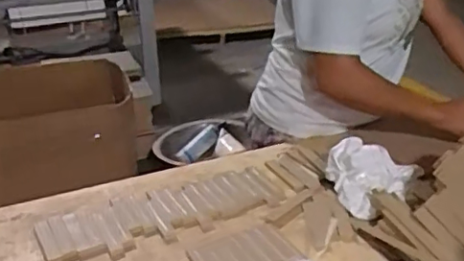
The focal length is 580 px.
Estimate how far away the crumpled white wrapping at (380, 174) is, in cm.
94.4
